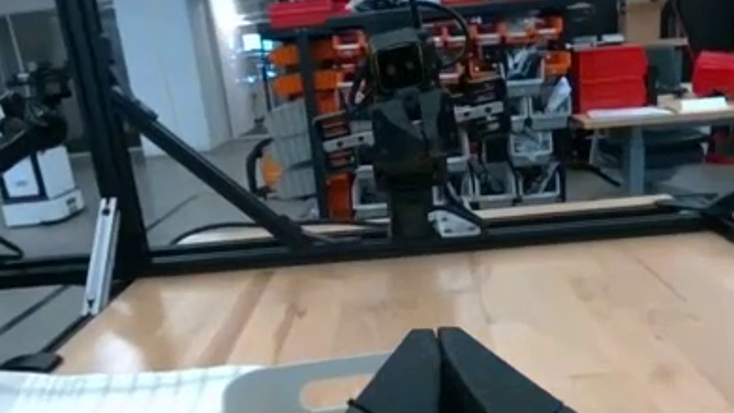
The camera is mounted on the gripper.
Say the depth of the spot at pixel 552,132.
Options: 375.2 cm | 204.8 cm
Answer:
204.8 cm
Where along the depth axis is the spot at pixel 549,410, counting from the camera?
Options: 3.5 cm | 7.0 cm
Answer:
7.0 cm
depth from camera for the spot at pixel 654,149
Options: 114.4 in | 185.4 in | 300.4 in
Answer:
114.4 in
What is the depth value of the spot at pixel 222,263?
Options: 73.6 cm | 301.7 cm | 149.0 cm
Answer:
73.6 cm
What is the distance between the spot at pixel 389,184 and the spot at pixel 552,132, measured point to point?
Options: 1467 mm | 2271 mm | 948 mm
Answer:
1467 mm
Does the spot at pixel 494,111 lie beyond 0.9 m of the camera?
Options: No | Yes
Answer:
Yes
